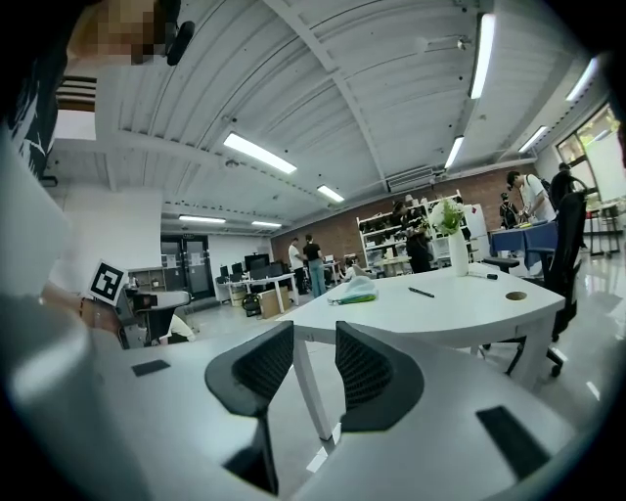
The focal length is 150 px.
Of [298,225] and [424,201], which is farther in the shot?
[298,225]

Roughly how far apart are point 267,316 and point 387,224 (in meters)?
3.796

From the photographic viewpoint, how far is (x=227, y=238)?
505.4 cm

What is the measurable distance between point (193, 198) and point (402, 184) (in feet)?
17.659

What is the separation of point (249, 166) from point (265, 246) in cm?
400.4

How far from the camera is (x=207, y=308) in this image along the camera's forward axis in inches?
158.61

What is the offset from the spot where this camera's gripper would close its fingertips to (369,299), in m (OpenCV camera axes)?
(0.209, 0.129, 0.405)

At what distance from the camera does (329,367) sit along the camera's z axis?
1123mm

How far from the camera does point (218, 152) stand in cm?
184.1

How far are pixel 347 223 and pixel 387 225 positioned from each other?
136.8 cm

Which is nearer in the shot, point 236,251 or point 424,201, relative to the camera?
point 424,201

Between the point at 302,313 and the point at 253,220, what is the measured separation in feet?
15.376

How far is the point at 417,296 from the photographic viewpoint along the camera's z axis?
42.8cm

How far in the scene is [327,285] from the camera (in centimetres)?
467.0

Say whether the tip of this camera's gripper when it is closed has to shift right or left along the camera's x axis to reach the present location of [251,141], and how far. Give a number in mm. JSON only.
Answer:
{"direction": "left", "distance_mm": 753}

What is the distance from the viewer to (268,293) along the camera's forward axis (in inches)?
110.05

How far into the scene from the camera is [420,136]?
209.4 cm

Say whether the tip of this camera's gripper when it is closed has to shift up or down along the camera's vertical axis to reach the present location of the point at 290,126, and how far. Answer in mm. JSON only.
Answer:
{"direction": "up", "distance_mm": 1830}

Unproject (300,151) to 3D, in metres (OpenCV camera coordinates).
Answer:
(-0.238, -1.755, 2.331)

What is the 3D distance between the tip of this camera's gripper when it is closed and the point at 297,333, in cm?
37.0

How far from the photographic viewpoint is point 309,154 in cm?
244.0

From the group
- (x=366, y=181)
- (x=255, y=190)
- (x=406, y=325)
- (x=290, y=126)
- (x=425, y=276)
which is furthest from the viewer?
(x=366, y=181)

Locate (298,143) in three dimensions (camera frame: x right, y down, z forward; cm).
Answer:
(-25.4, -176.7, 213.0)

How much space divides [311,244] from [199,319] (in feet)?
11.118

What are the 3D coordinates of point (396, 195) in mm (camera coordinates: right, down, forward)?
(2532, -1698, 4067)

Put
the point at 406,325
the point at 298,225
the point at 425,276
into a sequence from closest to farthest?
the point at 406,325
the point at 425,276
the point at 298,225

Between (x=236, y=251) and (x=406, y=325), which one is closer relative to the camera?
(x=406, y=325)
